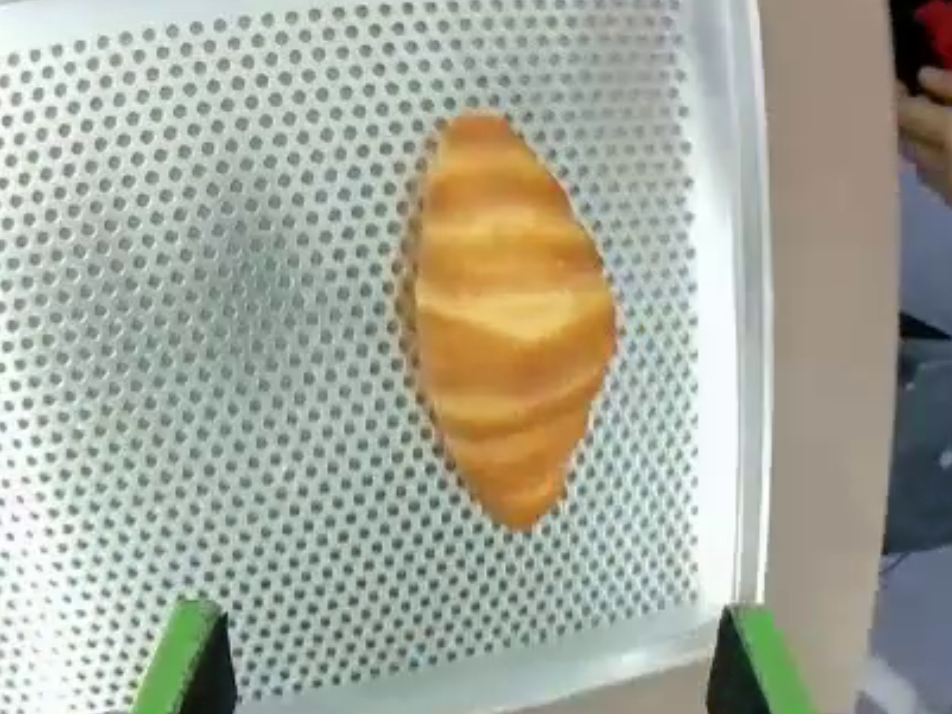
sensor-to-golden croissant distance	26.7 centimetres
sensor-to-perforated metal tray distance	27.2 centimetres
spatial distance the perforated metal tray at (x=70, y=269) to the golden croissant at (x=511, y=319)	15.2 centimetres
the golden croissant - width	7.1 centimetres
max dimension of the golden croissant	14.3 centimetres
